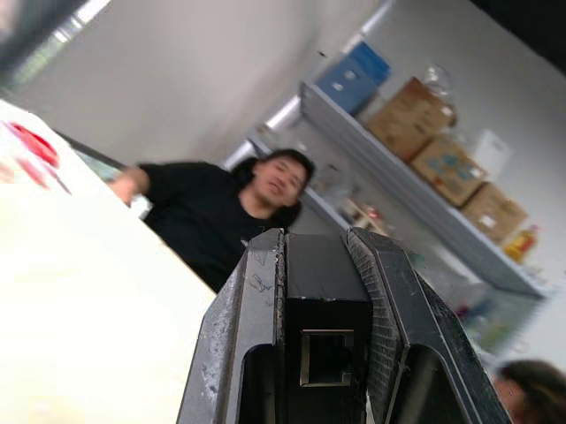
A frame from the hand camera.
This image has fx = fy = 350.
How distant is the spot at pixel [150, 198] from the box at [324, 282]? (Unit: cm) 95.4 cm
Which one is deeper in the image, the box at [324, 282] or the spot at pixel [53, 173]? the spot at pixel [53, 173]
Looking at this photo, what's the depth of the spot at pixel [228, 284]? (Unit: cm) 7.2 cm
